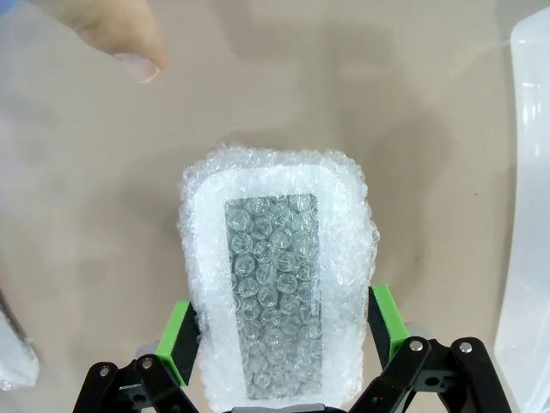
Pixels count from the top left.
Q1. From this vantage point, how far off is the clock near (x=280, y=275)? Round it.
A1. I'd estimate 13 cm.

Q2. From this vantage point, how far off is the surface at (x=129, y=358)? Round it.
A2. I'd estimate 23 cm.

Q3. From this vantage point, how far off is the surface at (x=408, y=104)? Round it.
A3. I'd estimate 17 cm.

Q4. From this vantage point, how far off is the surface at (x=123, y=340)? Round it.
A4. I'd estimate 22 cm.

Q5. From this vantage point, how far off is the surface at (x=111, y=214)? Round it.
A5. I'd estimate 19 cm.

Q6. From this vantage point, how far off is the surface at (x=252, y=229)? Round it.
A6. I'd estimate 13 cm.

